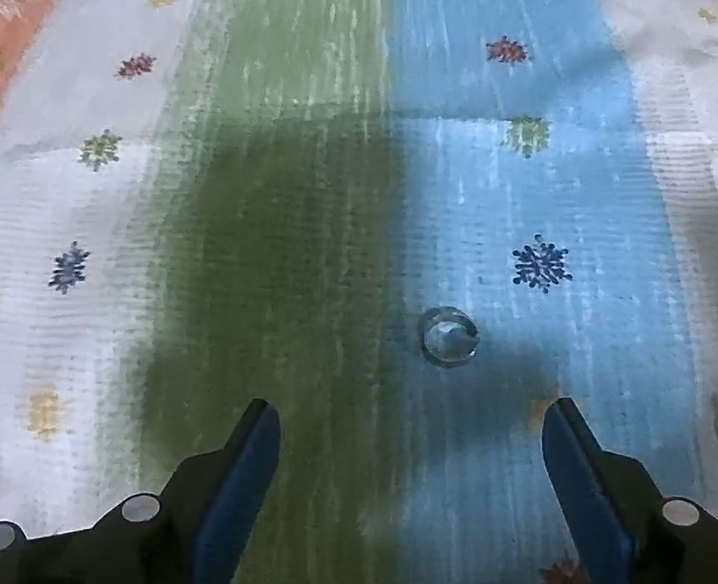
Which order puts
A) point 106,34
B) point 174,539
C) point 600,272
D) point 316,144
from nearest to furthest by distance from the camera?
point 174,539 → point 600,272 → point 316,144 → point 106,34

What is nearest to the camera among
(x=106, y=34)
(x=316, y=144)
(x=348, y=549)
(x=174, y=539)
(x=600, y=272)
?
(x=174, y=539)

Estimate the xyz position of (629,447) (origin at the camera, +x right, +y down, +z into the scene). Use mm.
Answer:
(95, 56, 161)

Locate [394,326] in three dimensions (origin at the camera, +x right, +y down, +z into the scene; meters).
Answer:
(0.012, 0.012, 0.181)

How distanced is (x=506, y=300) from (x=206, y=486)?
0.427ft

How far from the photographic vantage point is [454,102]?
215 mm

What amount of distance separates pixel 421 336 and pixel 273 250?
0.063 meters

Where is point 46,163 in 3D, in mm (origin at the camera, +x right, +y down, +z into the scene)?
(-153, -60, 213)

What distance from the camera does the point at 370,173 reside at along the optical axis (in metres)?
0.203

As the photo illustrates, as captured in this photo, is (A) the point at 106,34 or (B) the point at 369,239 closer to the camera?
(B) the point at 369,239

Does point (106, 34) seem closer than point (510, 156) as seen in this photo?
No

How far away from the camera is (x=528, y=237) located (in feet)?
0.628

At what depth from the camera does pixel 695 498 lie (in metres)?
0.152

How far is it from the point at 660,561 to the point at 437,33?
0.792ft

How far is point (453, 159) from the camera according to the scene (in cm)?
20.4

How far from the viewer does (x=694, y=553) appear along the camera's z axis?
6.0cm

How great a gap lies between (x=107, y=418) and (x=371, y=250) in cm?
11.6

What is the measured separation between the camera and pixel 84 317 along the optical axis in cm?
18.4

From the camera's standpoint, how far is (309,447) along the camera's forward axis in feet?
0.543

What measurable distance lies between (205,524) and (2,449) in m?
0.150

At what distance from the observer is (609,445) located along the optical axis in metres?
0.162

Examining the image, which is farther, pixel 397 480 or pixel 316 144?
pixel 316 144

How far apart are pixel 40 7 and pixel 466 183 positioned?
310 millimetres
